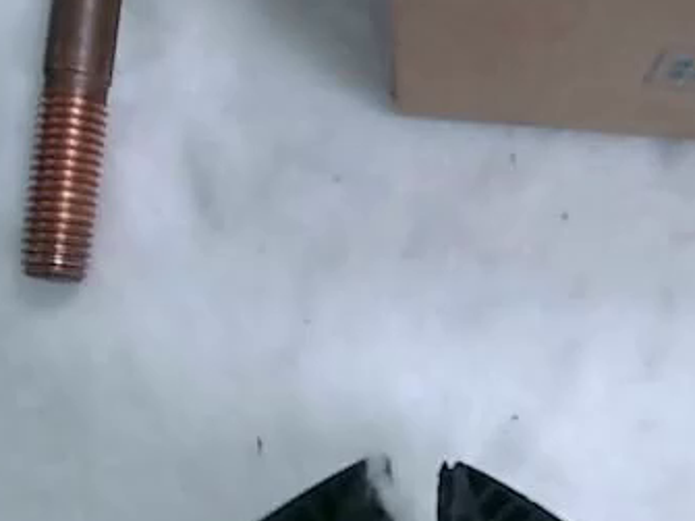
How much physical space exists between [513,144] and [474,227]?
1.7 cm

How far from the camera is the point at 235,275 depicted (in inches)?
6.45

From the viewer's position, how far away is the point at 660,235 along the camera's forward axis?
0.537 ft

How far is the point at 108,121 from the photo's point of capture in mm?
167

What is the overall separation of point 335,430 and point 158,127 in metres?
0.060

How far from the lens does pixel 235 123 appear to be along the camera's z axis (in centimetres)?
16.8

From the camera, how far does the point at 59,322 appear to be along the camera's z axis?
0.158m

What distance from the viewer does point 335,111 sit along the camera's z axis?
168mm

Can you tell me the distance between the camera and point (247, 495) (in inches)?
6.06

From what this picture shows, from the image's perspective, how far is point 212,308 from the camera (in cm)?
16.2

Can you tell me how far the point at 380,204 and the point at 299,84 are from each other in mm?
25

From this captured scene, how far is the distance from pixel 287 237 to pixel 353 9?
4.2 cm

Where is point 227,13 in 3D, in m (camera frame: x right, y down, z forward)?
(-0.020, -0.042, 0.171)

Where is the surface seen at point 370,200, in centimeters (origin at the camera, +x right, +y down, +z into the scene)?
(0.4, -1.0, 16.5)

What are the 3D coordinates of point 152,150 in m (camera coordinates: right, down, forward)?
(-0.033, -0.018, 0.166)

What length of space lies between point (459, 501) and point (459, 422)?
37mm

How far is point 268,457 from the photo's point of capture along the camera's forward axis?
6.14 inches

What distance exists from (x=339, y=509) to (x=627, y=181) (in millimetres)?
83
